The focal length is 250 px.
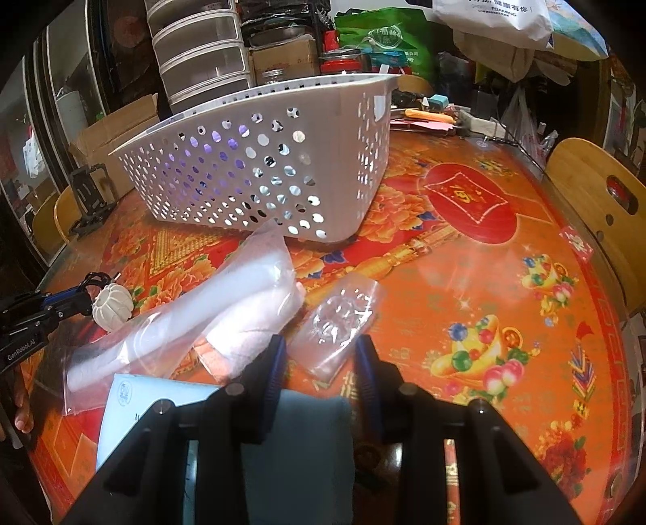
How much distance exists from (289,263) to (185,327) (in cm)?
7.9

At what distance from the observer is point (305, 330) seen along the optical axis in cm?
12.9

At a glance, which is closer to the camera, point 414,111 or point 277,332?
point 277,332

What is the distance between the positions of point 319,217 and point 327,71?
448 millimetres

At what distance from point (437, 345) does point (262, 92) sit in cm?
37.0

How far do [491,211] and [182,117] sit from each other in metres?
0.423

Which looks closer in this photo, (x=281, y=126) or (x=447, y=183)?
(x=281, y=126)

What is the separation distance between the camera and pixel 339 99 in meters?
0.099

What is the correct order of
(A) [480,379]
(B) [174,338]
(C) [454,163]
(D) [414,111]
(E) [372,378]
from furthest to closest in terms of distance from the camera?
(D) [414,111] → (C) [454,163] → (B) [174,338] → (A) [480,379] → (E) [372,378]

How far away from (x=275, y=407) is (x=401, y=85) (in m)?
0.990

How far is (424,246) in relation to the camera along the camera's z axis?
0.190 meters

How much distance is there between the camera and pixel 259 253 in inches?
5.68

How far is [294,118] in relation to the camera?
111mm

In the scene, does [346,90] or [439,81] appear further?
[439,81]

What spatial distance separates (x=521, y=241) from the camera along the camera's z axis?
179mm

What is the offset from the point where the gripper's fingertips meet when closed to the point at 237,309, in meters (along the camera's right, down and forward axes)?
(-0.047, -0.019, 0.004)

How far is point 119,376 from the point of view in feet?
0.348

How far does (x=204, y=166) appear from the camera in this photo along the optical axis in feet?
0.516

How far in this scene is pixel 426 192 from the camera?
0.243 metres

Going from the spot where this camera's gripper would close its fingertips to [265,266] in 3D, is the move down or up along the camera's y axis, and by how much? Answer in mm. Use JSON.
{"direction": "up", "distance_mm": 43}

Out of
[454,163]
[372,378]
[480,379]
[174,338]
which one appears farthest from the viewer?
[454,163]

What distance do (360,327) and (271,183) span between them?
0.352 feet

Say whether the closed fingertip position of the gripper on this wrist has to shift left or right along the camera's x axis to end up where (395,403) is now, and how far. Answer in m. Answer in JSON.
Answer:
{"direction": "right", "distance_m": 0.025}

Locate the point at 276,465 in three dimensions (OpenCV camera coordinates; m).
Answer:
(-0.017, 0.075, 0.077)

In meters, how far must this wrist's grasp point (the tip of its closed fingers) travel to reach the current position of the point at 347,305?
0.025

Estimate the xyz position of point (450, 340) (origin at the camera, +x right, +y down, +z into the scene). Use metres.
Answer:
(0.081, 0.039, 0.135)

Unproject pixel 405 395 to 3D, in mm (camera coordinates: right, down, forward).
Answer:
(29, 40, 74)
